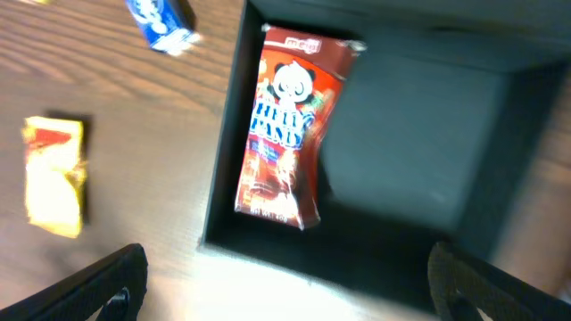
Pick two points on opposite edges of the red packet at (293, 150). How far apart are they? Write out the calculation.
Real span: about 14.0 cm
Edge pixels: (281, 222), (315, 34)
Span in the image = sqrt((315 - 281)^2 + (222 - 34)^2) = 191 px
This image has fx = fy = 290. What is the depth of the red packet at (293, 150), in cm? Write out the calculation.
Distance from the camera = focal length * real span / span in the image = 290 * 14.0 / 191 = 21.3 cm
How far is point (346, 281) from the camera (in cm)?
20.9
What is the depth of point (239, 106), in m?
0.209
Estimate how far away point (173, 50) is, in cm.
28.0
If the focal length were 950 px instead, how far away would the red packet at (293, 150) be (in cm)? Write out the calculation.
Distance from the camera = focal length * real span / span in the image = 950 * 14.0 / 191 = 69.6 cm
